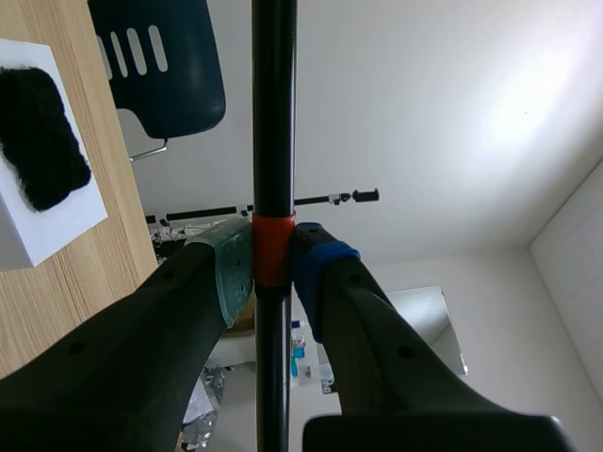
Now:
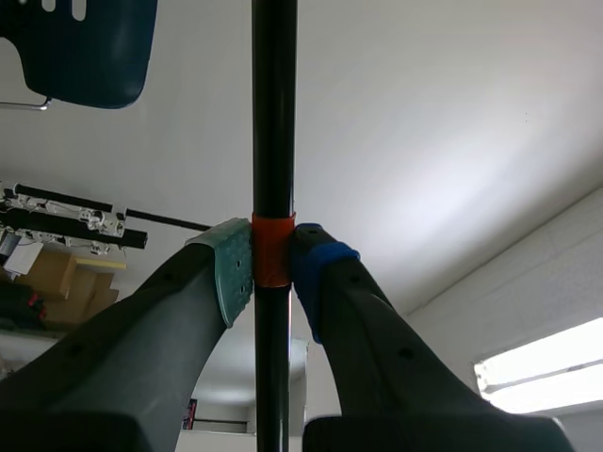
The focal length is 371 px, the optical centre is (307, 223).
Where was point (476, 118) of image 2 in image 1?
out of view
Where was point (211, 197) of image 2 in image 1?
[307, 177]
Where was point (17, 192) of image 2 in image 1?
[168, 220]
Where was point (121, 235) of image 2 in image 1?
hidden
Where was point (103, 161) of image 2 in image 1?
[212, 179]
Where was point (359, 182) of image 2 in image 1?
[437, 111]
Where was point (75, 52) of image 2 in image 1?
[170, 96]
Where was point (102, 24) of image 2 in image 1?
[179, 66]
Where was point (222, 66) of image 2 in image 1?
hidden
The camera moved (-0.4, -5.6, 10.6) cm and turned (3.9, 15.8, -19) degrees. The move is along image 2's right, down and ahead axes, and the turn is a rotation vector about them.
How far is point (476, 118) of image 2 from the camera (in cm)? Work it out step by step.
Match in image 1: out of view, so can't triangulate
Depth by eye ≈ 122.2 cm
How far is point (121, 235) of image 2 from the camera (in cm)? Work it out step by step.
Match in image 1: hidden, so can't triangulate
Depth by eye ≈ 167.9 cm
